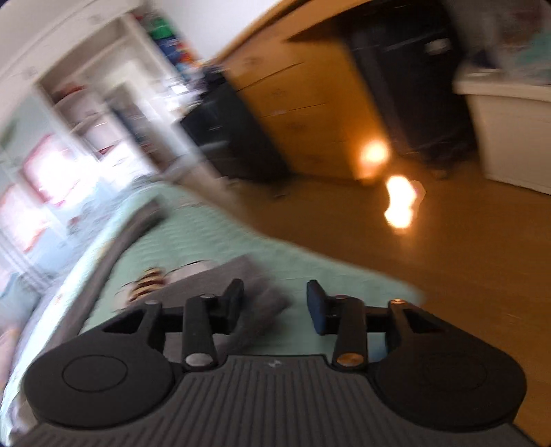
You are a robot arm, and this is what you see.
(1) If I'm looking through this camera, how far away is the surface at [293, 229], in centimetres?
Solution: 105.4 centimetres from the camera.
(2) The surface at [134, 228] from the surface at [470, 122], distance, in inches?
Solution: 38.1 inches
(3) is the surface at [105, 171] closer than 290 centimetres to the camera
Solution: yes
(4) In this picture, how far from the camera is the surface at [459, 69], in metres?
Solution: It's 0.498 metres away.
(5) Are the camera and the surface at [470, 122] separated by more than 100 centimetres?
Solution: no
